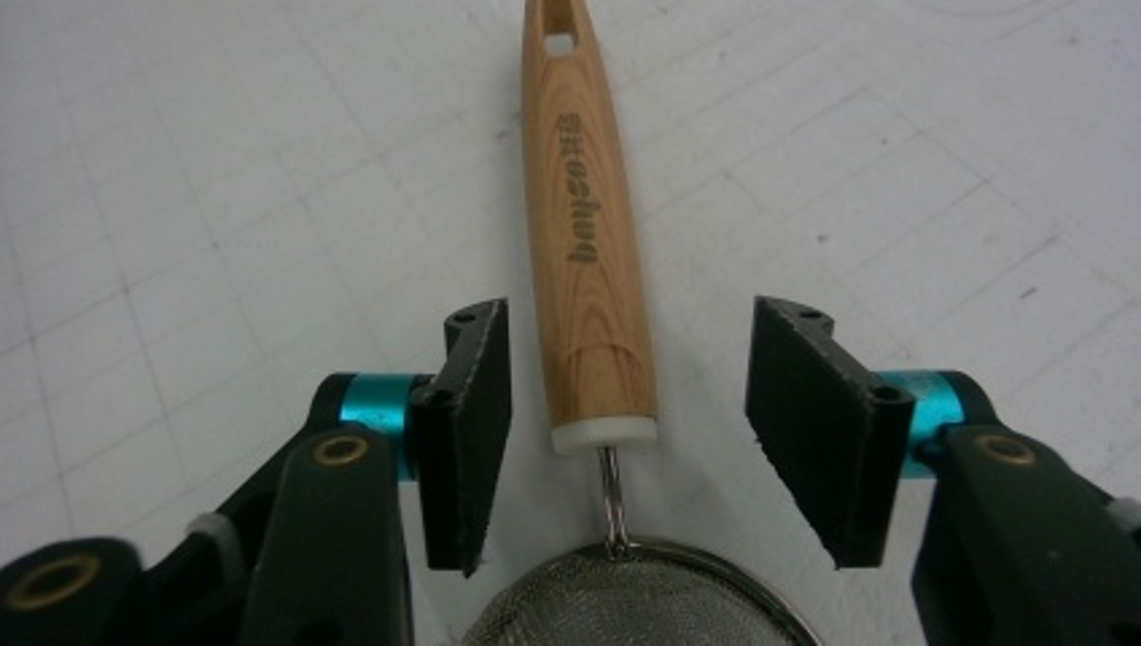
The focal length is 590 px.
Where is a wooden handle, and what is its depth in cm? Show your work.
Position in the image: (585, 248)
Endpoints: (530, 229), (632, 216)
Span in pixels = sqrt((632 - 530)^2 + (229 - 216)^2) = 103 px
Real span: about 2.2 cm
Depth = focal length * real span / span in pixels = 590 * 2.2 / 103 = 12.6 cm
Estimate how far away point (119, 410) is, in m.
0.132
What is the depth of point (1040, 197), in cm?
13.8
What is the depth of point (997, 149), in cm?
14.4
